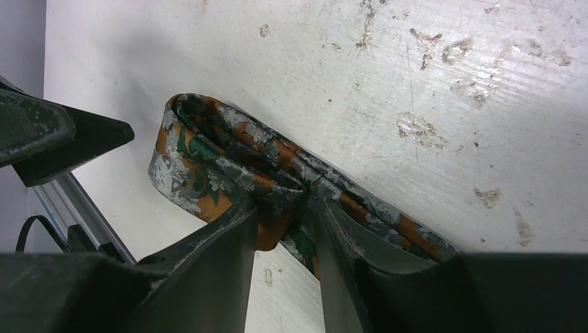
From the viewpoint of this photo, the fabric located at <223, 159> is 0.15 m away.
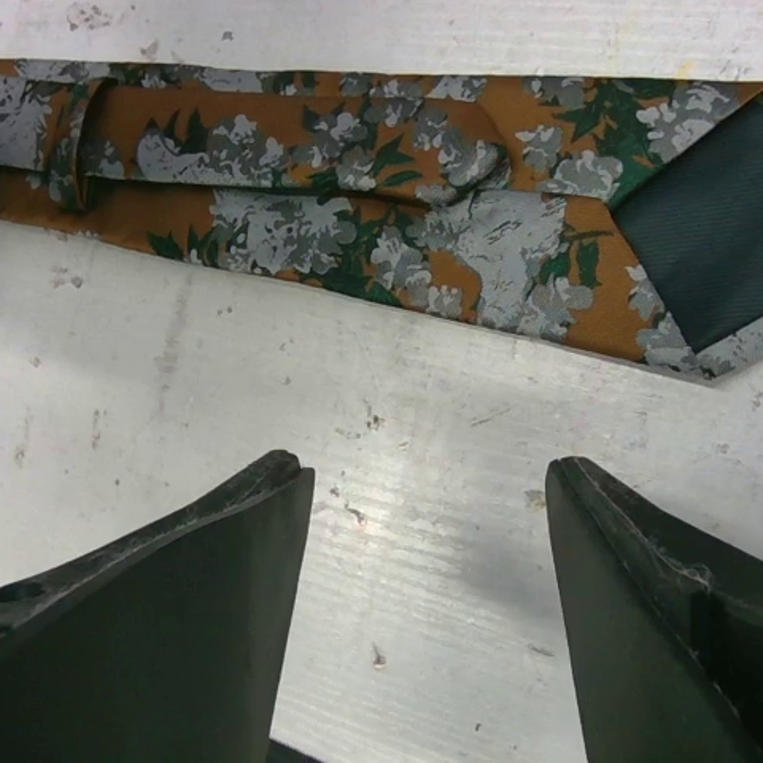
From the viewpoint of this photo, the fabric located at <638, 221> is 0.19 m away.
